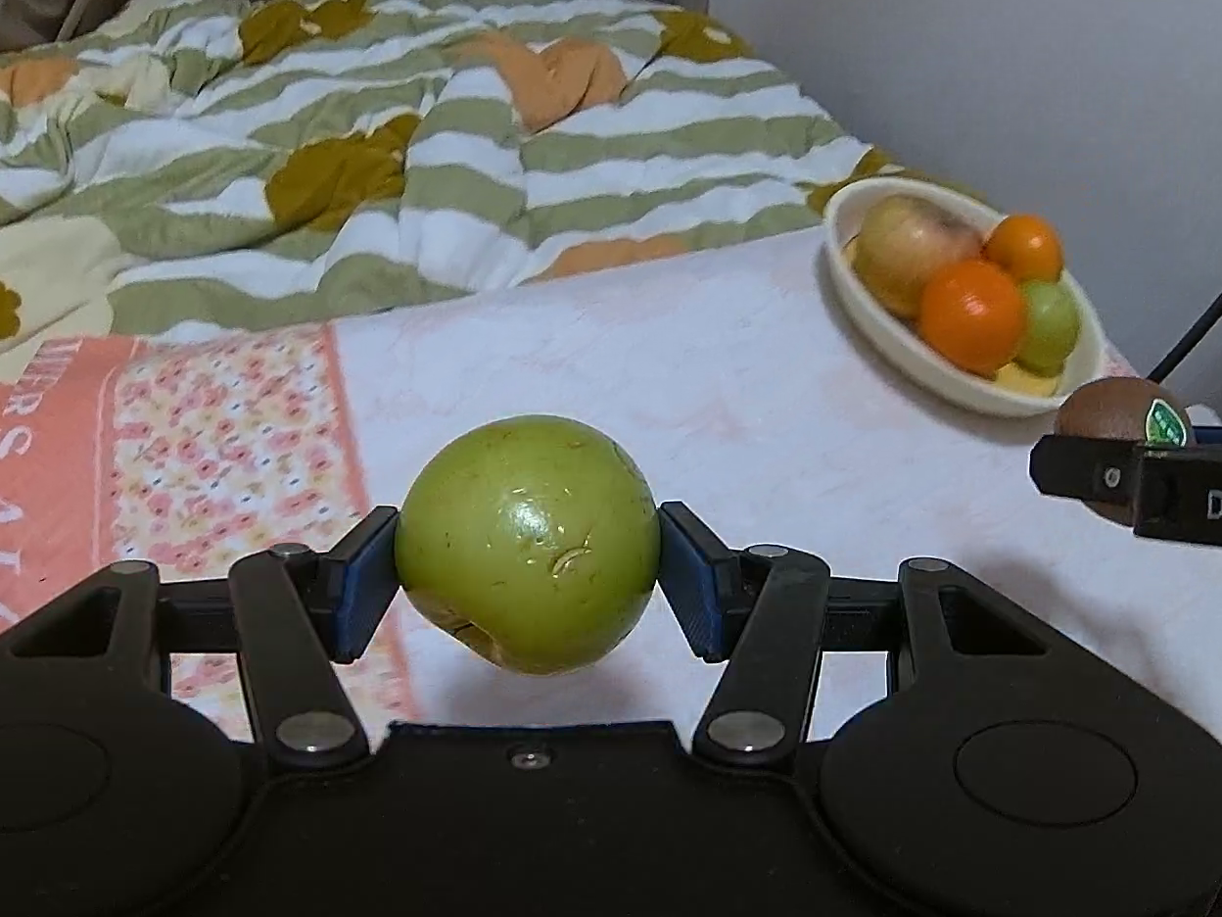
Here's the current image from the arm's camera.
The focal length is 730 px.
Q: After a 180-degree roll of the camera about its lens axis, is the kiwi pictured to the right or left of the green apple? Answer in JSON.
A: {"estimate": "left"}
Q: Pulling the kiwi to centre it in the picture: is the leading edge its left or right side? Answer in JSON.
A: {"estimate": "left"}
